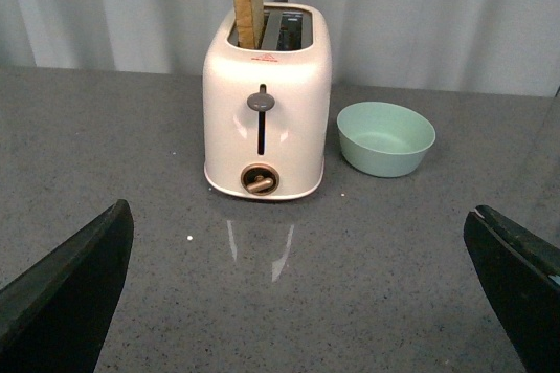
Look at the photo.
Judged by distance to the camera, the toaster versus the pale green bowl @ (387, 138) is closer.
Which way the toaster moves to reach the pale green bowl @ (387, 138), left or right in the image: right.
